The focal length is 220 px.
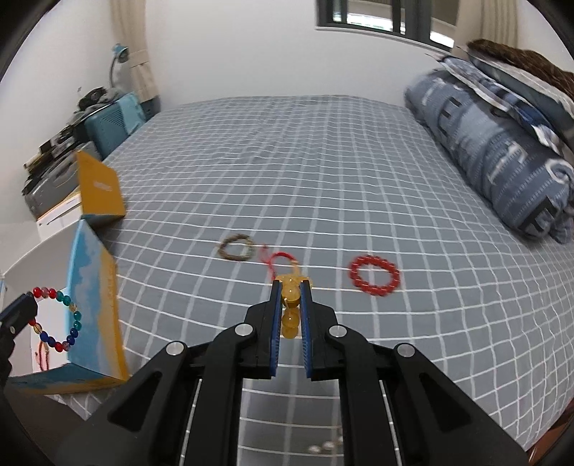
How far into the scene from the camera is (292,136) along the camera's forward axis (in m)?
0.712

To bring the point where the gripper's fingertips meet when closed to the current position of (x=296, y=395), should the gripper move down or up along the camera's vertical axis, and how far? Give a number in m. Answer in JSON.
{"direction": "down", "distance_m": 0.142}

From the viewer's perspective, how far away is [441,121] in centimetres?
58.8

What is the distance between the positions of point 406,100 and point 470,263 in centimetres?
95.9

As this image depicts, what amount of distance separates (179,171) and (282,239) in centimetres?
42.7

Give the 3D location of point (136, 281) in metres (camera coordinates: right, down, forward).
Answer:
(-0.263, 0.080, 0.296)

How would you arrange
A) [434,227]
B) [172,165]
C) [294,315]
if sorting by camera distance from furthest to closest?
[172,165] → [434,227] → [294,315]

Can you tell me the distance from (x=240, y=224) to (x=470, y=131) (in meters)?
0.692

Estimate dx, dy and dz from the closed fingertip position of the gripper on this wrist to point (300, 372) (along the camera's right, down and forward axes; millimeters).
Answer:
(8, 121, 86)

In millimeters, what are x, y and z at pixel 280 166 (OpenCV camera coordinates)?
(-33, -177, 563)

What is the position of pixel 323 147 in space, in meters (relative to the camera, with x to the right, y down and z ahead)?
(0.094, -0.271, 0.651)

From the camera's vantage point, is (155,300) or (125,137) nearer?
(155,300)

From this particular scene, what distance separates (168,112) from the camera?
3.197ft

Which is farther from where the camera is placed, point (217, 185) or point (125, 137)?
point (125, 137)

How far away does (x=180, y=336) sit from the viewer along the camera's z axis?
24.2 centimetres

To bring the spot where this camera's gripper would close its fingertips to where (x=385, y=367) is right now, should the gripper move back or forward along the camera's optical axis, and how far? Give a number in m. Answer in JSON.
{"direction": "back", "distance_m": 0.069}

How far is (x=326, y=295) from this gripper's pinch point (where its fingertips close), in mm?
172

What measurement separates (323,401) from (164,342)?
213mm

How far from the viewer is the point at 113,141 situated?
0.790 metres

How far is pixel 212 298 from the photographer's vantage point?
284 millimetres

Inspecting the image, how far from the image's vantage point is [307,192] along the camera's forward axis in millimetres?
474

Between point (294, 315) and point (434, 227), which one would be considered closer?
point (294, 315)

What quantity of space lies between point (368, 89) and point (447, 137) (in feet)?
1.696

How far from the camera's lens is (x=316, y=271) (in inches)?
12.46

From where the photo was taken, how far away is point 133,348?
221mm

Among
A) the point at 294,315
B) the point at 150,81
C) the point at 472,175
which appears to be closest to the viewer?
the point at 294,315

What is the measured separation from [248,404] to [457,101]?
929 millimetres
